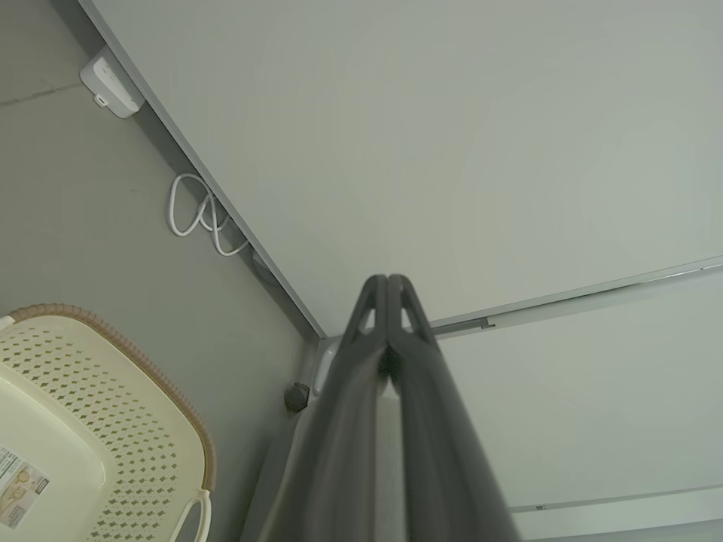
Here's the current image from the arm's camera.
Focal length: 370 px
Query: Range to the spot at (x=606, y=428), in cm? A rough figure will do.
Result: 112 centimeters
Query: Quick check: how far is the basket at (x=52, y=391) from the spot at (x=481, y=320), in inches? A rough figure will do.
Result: 32 inches
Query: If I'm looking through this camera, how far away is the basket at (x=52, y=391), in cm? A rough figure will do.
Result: 45 centimeters
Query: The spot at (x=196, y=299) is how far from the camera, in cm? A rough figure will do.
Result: 73 centimeters
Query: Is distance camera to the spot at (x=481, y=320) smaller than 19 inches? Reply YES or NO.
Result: NO
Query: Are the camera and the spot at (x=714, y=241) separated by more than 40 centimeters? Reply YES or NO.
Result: YES
